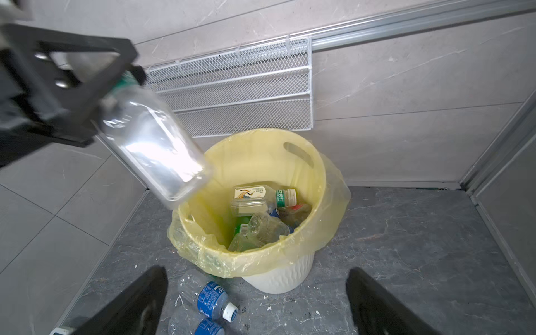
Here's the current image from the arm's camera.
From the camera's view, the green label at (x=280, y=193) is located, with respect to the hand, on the right.
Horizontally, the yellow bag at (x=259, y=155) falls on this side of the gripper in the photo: right
